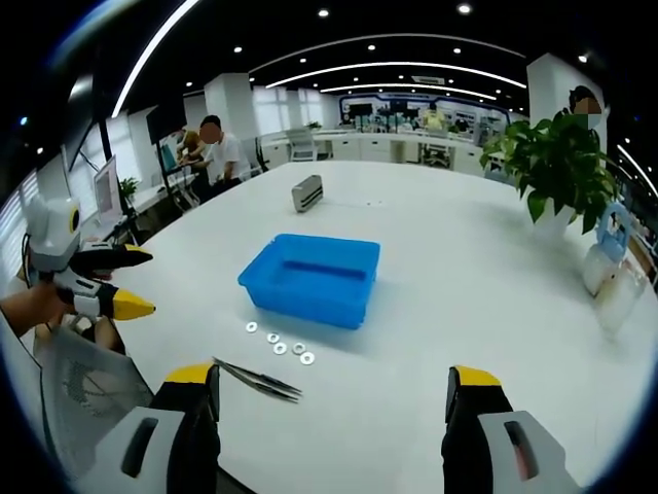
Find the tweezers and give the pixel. x=256, y=379
